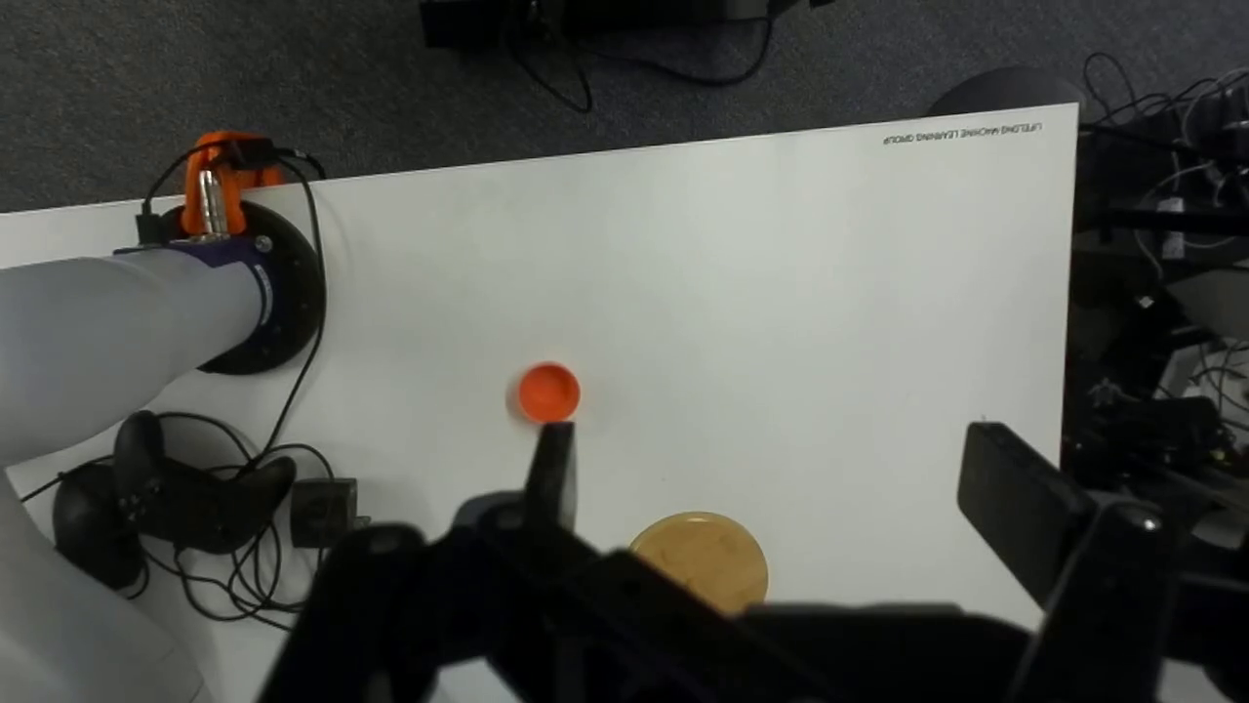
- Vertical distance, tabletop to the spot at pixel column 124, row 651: 333 millimetres
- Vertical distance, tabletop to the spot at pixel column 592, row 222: 0 millimetres
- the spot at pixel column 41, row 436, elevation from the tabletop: 327 millimetres
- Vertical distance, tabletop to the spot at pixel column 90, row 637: 336 millimetres
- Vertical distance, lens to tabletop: 683 millimetres
